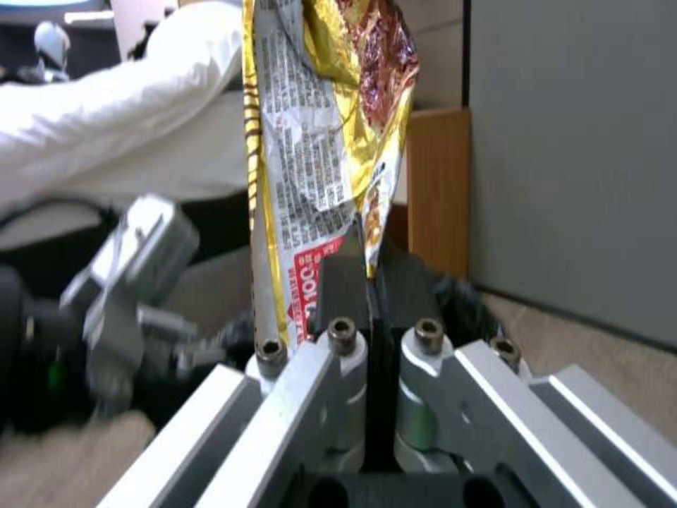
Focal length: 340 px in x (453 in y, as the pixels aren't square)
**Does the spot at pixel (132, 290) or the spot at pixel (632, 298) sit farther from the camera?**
The spot at pixel (632, 298), I'd say.

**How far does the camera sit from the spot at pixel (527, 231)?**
It's 0.946 m away.

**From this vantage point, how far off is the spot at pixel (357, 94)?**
The depth is 0.151 m.

